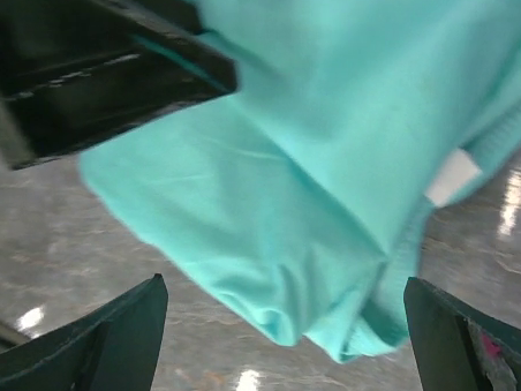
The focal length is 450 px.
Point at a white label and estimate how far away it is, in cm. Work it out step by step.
Location: (460, 167)
Edges: (429, 199), (470, 158)
Size in the image = sqrt((470 - 429)^2 + (199 - 158)^2) = 58 px
Real size ≈ 2.6 cm
Depth = focal length * real size / size in the image = 450 * 2.6 / 58 = 20.2 cm
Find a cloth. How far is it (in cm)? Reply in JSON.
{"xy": [389, 60], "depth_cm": 18.2}
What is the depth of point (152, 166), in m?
0.23
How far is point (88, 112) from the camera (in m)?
0.16
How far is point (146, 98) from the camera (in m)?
0.17
